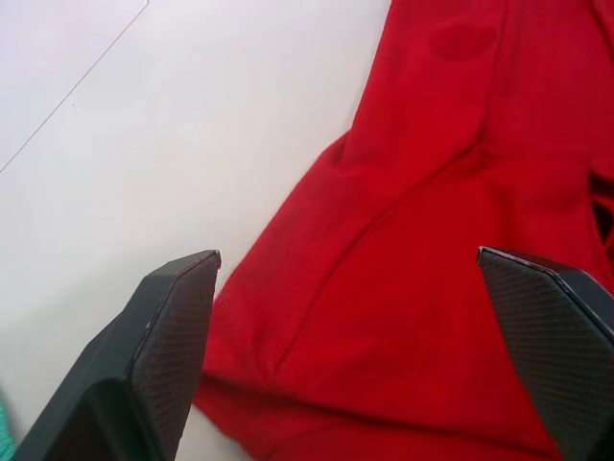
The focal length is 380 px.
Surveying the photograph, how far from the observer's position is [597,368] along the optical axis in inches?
2.36

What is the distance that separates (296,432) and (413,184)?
4.31 inches

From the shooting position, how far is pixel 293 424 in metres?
0.12

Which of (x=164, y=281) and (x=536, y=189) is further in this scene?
(x=536, y=189)

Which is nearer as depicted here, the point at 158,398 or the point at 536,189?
the point at 158,398

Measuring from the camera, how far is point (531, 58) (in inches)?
8.49

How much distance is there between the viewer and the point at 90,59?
28.1 centimetres

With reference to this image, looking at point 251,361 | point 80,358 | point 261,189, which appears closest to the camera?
point 80,358

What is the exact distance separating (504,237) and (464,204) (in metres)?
0.02

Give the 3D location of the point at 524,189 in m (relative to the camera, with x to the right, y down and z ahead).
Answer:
(0.091, -0.017, 0.157)

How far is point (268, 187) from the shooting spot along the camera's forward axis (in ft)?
0.60

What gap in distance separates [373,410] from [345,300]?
0.125ft

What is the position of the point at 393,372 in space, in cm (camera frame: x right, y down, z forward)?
(2.8, 4.6, 12.2)

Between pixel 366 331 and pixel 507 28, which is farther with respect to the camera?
pixel 507 28

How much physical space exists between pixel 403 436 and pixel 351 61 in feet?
0.69

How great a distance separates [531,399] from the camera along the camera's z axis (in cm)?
7.6

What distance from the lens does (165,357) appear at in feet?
0.21

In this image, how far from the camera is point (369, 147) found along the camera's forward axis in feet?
0.59

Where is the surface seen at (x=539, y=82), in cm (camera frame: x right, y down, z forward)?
(12.7, -8.0, 20.3)

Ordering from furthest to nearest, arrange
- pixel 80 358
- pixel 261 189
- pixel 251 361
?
pixel 261 189
pixel 251 361
pixel 80 358

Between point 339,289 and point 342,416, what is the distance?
0.04m

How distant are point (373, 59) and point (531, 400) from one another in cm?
21.3

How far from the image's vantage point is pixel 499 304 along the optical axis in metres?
0.09
